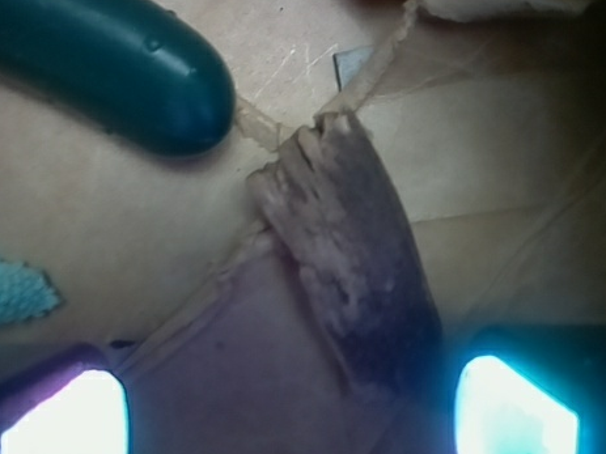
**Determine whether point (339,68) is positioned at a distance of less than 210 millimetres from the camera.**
yes

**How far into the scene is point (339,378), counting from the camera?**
~98 millimetres

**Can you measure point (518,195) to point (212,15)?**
~76 millimetres

